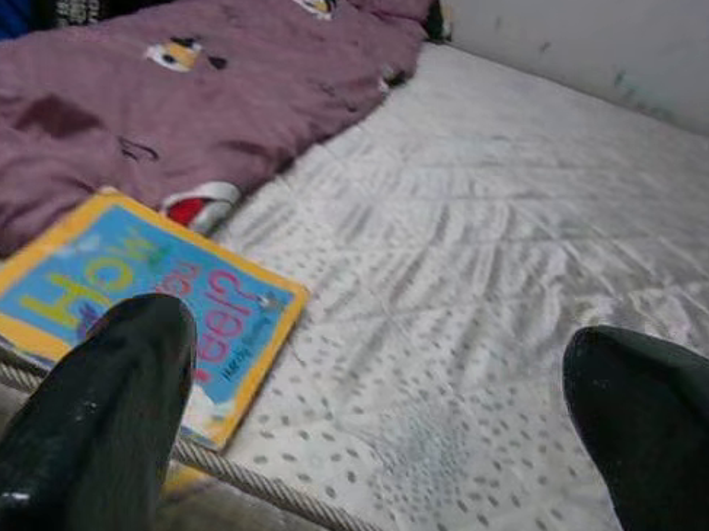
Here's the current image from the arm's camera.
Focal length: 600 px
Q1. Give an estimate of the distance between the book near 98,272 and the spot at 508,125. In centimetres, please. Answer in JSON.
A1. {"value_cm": 81.0}

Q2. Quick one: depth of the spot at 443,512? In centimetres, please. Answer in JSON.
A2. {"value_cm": 35.2}

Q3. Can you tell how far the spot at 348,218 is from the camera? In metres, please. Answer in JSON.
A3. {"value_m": 0.626}

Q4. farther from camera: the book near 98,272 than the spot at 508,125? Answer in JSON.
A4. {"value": false}

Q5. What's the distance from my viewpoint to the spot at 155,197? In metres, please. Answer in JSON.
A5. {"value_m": 0.507}

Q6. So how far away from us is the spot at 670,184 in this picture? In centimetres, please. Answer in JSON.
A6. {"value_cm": 100.7}

